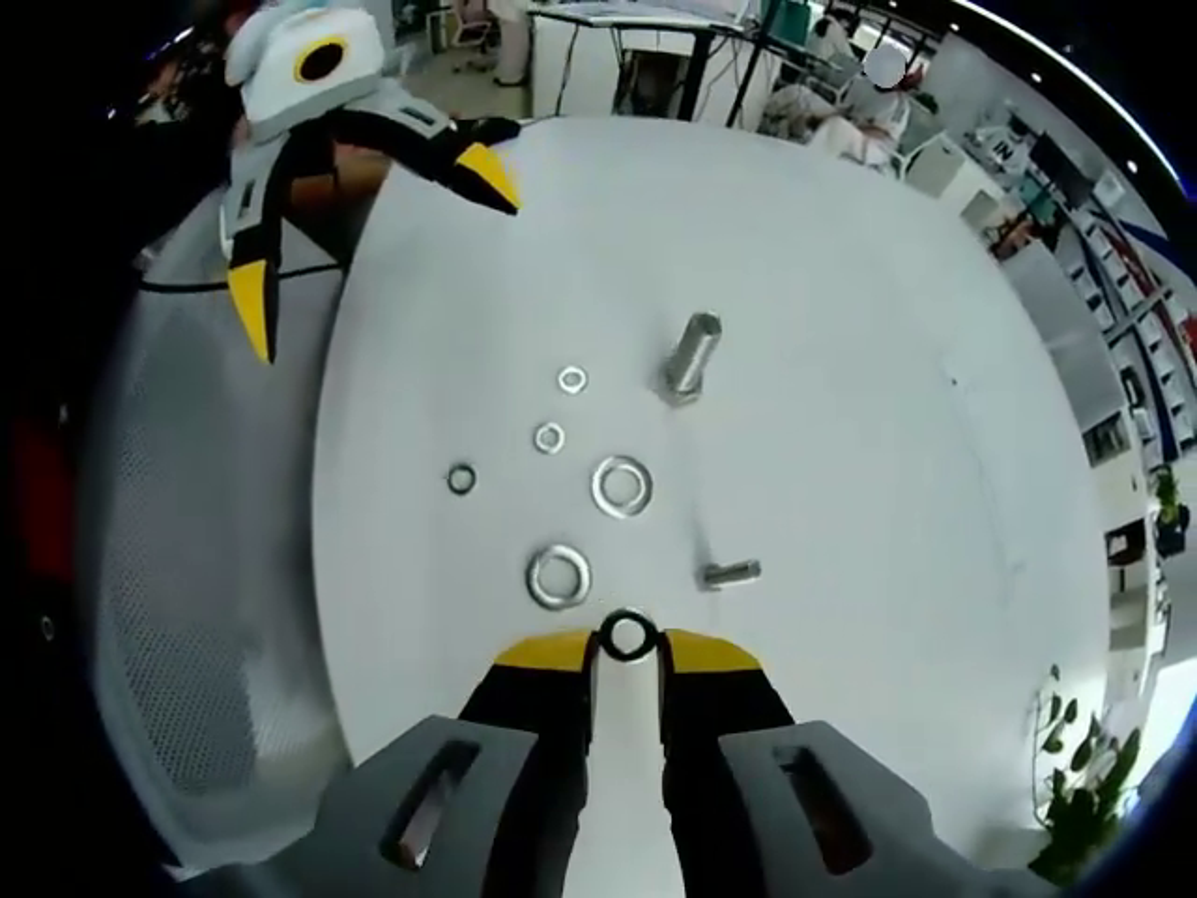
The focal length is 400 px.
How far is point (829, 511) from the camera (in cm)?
23.8
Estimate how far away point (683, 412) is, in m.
0.250
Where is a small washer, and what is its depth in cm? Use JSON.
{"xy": [558, 552], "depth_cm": 21.1}
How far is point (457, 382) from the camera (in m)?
0.240
